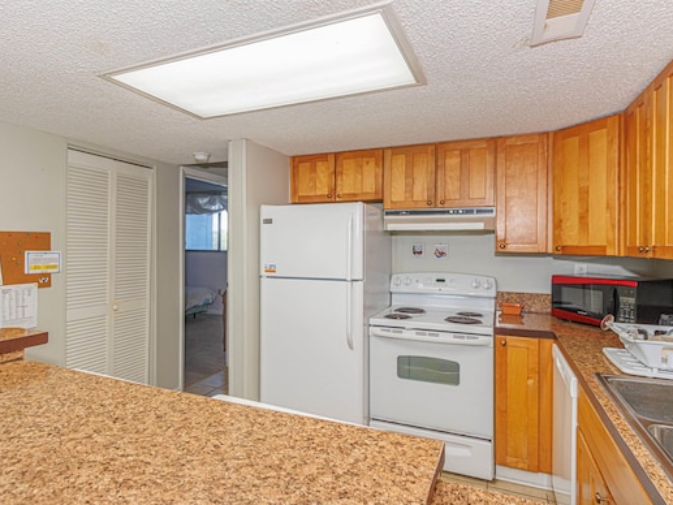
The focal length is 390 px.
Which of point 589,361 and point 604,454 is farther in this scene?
point 589,361

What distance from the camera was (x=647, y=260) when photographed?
2635mm

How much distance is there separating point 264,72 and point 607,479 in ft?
6.20

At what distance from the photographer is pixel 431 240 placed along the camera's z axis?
3.12 metres

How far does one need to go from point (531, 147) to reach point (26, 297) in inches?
129

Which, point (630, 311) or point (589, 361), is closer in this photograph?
point (589, 361)

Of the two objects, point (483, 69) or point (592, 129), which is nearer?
point (483, 69)

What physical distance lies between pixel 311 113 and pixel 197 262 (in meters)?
6.07

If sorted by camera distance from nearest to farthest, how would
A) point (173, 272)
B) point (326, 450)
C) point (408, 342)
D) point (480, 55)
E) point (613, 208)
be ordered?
point (326, 450) → point (480, 55) → point (613, 208) → point (408, 342) → point (173, 272)

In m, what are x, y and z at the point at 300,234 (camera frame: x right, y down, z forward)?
(-0.24, -0.12, 2.60)

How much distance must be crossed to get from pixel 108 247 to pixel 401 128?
229 centimetres

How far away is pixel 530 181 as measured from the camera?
98.2 inches

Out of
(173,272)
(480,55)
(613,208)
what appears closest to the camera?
(480,55)

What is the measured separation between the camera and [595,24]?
1231 millimetres

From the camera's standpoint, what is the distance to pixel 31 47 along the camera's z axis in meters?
1.40

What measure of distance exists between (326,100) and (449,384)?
1.84 metres

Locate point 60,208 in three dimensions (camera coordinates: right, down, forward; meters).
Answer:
(-1.81, -0.28, 2.54)

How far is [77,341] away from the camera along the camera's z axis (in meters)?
2.67

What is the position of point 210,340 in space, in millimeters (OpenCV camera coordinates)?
(-1909, 1331, 5834)

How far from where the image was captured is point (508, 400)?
7.51 feet

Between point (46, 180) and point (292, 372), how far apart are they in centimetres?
200

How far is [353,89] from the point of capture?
1.77 m

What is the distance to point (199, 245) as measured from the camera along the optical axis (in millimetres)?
7517
